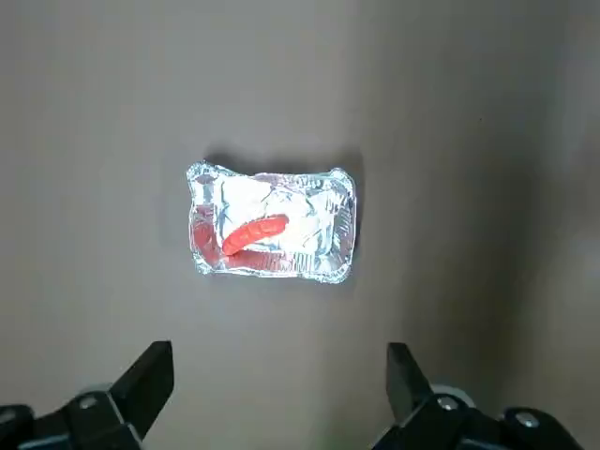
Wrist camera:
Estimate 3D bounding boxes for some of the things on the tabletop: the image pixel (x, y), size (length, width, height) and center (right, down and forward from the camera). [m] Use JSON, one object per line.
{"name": "aluminum foil tray", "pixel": [317, 243], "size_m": [0.228, 0.156, 0.036], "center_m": [-0.038, -0.003, 0.513]}

